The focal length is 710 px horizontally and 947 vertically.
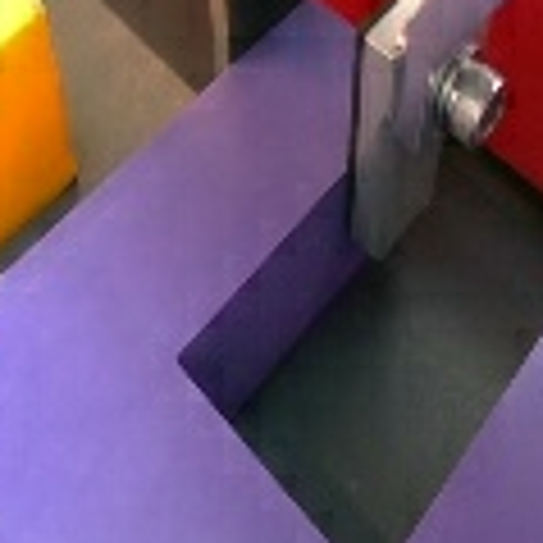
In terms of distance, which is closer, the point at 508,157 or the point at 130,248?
the point at 130,248

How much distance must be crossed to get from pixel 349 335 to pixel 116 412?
0.176 feet

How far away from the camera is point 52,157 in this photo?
15.8 cm

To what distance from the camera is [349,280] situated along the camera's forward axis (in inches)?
6.13

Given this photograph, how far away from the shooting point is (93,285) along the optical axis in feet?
0.424

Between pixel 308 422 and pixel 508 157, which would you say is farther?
pixel 508 157

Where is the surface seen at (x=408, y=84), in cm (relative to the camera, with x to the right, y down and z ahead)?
(2.3, -2.4, 12.0)

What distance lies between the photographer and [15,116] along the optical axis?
0.145 meters

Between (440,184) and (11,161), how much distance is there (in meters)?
0.096

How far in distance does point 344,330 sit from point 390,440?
2.1 centimetres

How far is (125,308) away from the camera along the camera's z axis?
0.417 ft

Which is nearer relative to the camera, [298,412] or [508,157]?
[298,412]

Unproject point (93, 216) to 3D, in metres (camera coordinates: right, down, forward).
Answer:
(-0.034, -0.008, 0.136)

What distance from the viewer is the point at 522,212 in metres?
0.165

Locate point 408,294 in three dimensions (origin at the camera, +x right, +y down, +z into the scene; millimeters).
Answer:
(30, 4, 155)

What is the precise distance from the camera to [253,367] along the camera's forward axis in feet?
0.472

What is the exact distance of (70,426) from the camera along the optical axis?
0.383ft

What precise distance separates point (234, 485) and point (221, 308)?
0.084ft

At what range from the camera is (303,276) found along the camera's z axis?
14.6 centimetres

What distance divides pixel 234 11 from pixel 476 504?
88 millimetres

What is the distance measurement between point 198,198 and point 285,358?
31 mm
